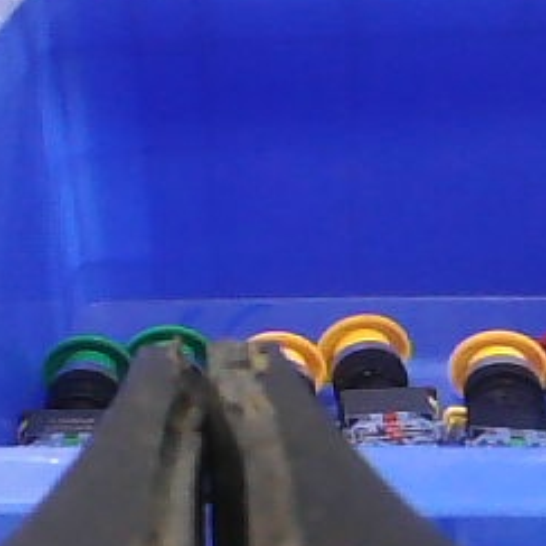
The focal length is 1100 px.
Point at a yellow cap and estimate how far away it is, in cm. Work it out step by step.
Pixel: (497, 341)
Endpoints: (451, 363), (542, 351)
Size in pixels = sqrt((542 - 451)**2 + (363 - 351)**2) = 92 px
Real size ~ 3.5 cm
Distance from the camera = focal length * real size / size in pixels = 1100 * 3.5 / 92 = 41.8 cm
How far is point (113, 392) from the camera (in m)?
0.434
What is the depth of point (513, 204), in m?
0.492
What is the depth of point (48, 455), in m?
0.180
